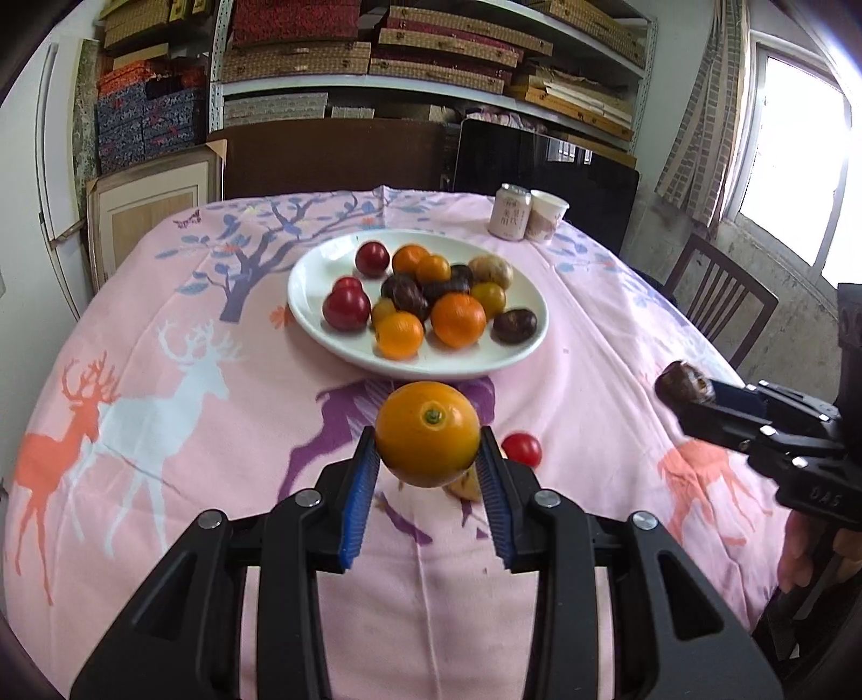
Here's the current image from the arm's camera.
How far away does the small red fruit sit from the point where this was shot? Reply in plain English. Depth: 202 mm.
Depth reading at the orange? Reply in plain English. Its depth is about 96 mm.
Who is nearer to the camera, the paper cup or the counter rise shelves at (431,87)? Reply in plain English. The paper cup sits closer.
Tell me the width of the orange in the real world. Reply in plain English. About 34 mm.
Please determine how far apart the can at (509,211) and the counter rise shelves are. Reply in plain English. They're about 881 mm apart.
What is the depth value of the can? Reply in plain English. The can sits about 504 mm away.
